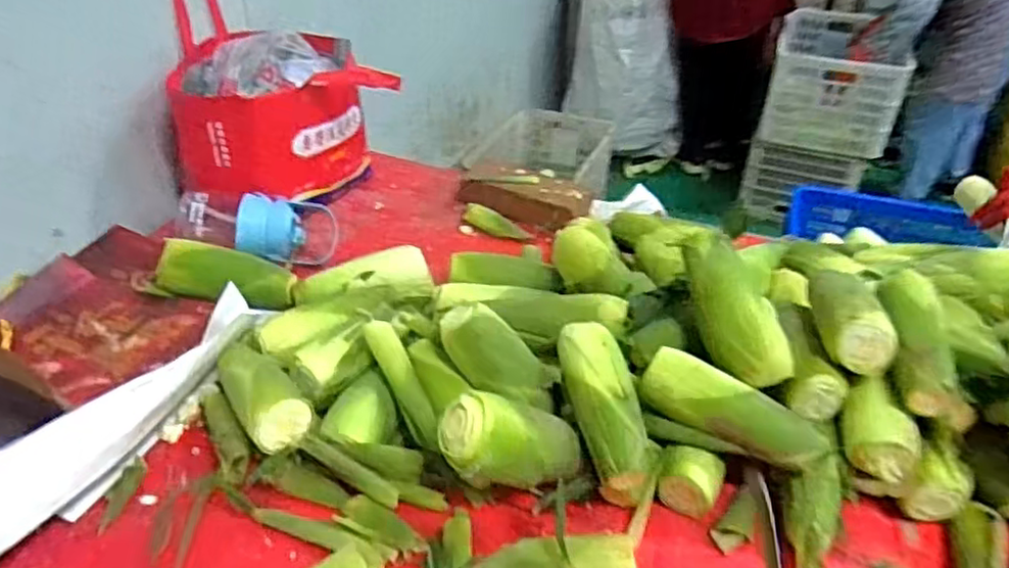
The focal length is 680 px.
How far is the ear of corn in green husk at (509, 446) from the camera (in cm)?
67.0
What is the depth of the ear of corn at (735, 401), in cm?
71.2
